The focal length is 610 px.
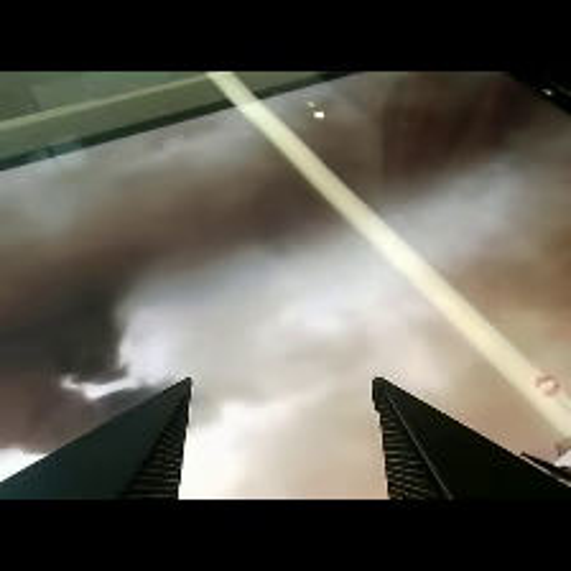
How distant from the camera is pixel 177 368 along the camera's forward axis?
40.4 cm
